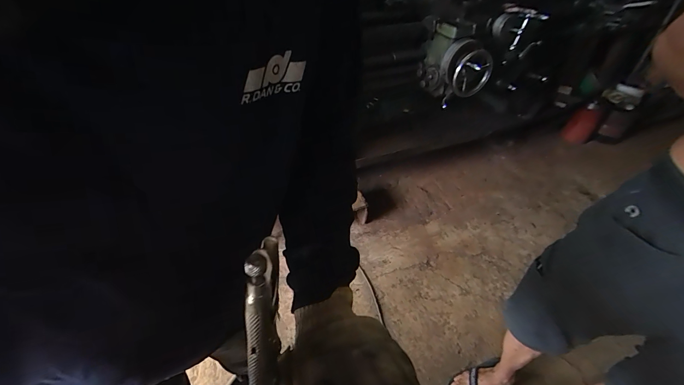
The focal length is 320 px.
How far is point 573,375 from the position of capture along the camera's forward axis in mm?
1113

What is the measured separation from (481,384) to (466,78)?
1165 millimetres

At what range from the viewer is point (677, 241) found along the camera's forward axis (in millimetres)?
459

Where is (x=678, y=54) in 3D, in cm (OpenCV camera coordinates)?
(44.4, -18.2, 42.1)

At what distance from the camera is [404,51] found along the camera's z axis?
5.186 feet

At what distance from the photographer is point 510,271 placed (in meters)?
1.467

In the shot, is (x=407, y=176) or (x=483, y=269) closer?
(x=483, y=269)

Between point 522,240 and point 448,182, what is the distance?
49.1 cm

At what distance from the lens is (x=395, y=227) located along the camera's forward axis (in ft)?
5.246

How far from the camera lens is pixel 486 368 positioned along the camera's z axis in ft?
3.583

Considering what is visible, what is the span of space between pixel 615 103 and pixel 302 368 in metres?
2.516

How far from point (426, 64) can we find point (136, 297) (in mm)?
1476

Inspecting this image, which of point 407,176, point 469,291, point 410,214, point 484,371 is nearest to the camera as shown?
point 484,371

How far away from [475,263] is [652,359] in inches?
34.71

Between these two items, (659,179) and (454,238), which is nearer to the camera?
(659,179)

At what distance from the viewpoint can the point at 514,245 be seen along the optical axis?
1.572 meters

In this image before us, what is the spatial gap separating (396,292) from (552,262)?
780mm

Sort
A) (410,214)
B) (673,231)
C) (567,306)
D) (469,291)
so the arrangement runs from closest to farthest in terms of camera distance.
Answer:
(673,231)
(567,306)
(469,291)
(410,214)

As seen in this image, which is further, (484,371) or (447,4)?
(447,4)

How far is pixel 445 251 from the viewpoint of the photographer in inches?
59.34

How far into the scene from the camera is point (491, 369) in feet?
3.511

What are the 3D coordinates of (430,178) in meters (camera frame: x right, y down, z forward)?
(0.527, -0.086, 1.900)

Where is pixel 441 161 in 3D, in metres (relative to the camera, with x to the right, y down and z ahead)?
(0.638, -0.198, 2.037)
